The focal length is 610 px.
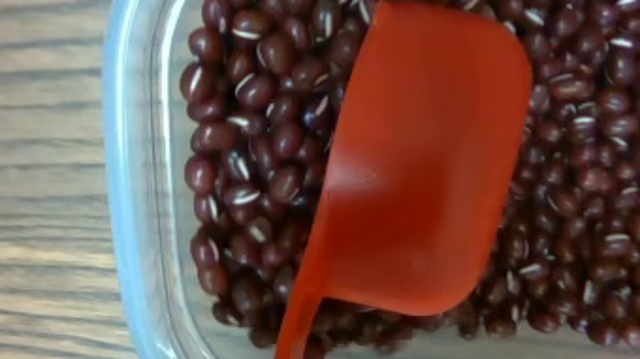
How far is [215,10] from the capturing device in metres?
0.140

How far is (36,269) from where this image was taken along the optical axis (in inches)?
7.25

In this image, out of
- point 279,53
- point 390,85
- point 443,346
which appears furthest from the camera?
point 443,346

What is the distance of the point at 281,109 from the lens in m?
0.139

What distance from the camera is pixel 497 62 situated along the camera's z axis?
12.1 cm

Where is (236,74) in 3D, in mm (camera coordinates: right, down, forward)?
(-19, -24, 139)

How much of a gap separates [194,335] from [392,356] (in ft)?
0.202

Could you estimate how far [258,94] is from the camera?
5.42 inches

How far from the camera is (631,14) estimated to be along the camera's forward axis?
0.143m

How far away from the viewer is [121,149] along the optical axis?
172 millimetres

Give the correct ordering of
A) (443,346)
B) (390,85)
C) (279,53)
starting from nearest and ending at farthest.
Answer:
1. (390,85)
2. (279,53)
3. (443,346)

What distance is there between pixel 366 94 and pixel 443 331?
99 mm

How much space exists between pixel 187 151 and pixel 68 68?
0.041 m

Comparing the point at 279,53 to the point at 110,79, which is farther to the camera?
the point at 110,79

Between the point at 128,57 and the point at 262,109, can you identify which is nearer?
the point at 262,109

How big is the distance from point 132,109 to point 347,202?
0.085 m

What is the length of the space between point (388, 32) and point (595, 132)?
0.062 m

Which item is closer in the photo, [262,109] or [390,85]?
[390,85]

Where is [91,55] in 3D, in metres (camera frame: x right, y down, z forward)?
(-0.064, -0.035, 0.168)

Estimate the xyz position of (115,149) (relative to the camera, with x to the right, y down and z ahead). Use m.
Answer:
(-0.059, -0.009, 0.173)

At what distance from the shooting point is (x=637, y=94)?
14.6cm

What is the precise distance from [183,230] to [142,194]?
1.6 cm

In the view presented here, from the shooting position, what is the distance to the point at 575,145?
0.148 metres
